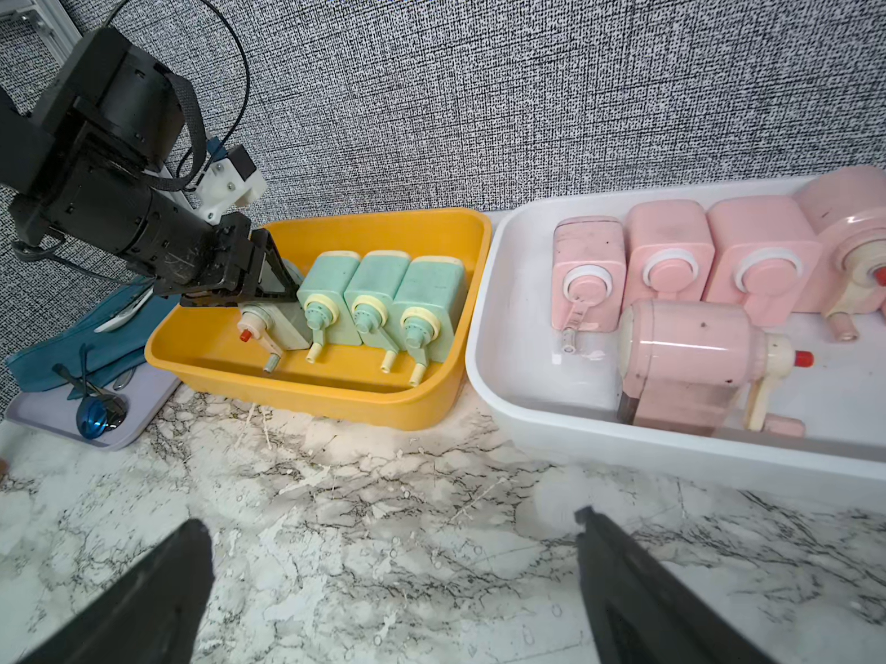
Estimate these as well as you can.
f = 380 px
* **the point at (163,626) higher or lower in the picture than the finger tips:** Lower
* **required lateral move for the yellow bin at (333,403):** Left
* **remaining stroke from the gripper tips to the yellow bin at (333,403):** 191mm
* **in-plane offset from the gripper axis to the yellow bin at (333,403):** Left 51mm, down 104mm
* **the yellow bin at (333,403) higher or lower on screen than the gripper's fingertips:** Higher
